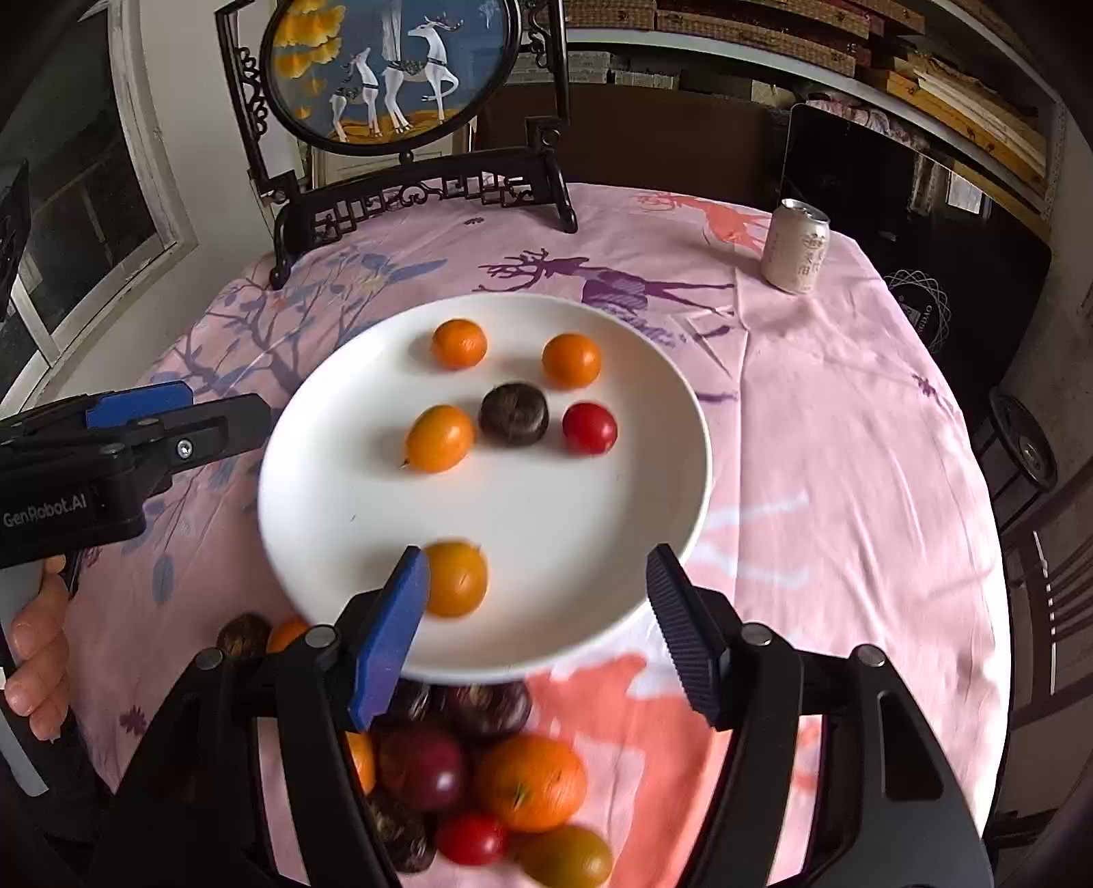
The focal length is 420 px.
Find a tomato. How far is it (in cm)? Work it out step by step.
Location: (589, 429)
Edge pixels: (563, 428), (617, 428)
Span in the image = 617 - 563 = 54 px
True span ≈ 2.9 cm
Distance = focal length × true span / span in the image = 420 × 2.9 / 54 = 22.6 cm
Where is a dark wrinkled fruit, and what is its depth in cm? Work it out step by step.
Location: (514, 414)
Edge pixels: (479, 414), (548, 414)
Span in the image = 548 - 479 = 69 px
True span ≈ 3.9 cm
Distance = focal length × true span / span in the image = 420 × 3.9 / 69 = 23.7 cm
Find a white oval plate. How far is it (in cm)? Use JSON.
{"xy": [563, 529], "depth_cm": 21.4}
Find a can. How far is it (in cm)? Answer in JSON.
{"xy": [798, 236], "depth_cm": 30.9}
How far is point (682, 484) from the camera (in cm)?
20.3
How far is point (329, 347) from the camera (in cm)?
33.0
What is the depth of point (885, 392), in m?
0.259
